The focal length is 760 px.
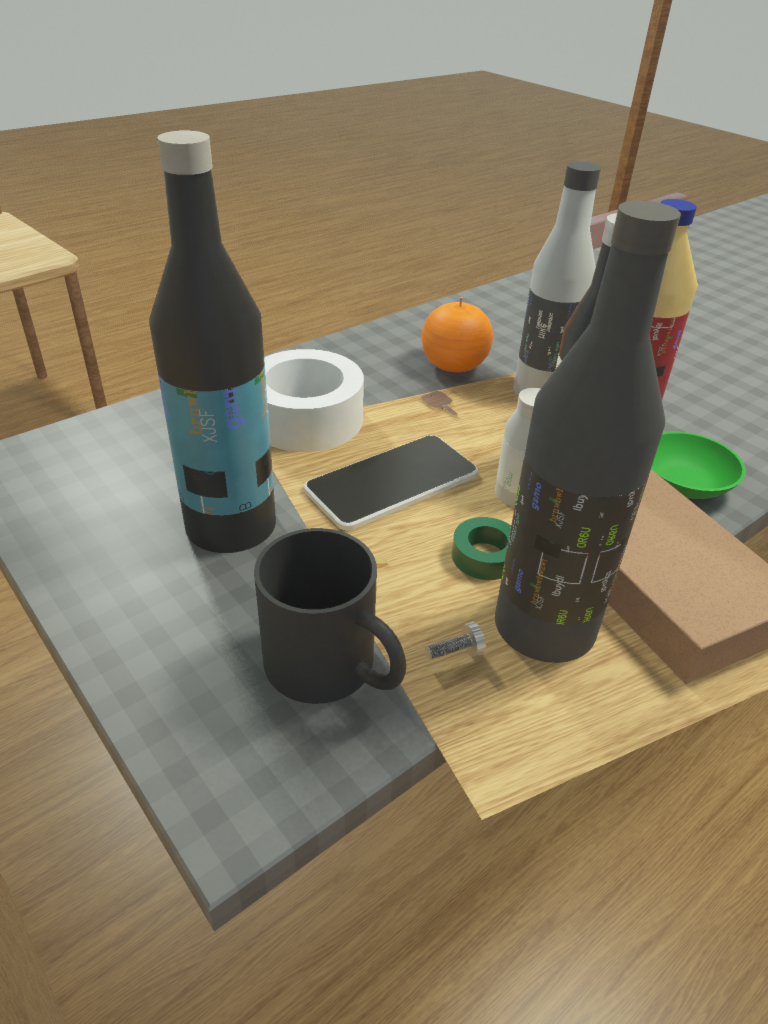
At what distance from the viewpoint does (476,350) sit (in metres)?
0.815

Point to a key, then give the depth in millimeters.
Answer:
[438, 402], 798 millimeters

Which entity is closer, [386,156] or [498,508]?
[498,508]

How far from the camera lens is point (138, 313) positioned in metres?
2.521

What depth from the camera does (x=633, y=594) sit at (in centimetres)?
55.5

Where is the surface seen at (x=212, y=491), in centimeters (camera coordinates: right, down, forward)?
(-12.9, -1.5, 57.5)

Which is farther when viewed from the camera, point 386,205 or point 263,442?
point 386,205

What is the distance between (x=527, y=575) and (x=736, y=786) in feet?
3.248

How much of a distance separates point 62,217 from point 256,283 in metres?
1.070

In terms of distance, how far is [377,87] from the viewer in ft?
17.672

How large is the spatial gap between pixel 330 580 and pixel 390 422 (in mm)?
277

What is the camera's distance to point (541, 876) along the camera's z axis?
1134 mm

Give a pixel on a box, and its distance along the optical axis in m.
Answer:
[690, 586], 0.550 m

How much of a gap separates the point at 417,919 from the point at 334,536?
2.643 feet

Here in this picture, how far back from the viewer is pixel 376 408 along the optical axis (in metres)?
0.791

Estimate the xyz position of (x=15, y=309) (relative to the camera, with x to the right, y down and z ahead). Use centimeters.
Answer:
(-121.3, -66.7, 251.2)

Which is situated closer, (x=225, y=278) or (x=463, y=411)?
(x=225, y=278)

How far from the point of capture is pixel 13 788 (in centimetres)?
121.2

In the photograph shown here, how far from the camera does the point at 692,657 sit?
1.689 feet
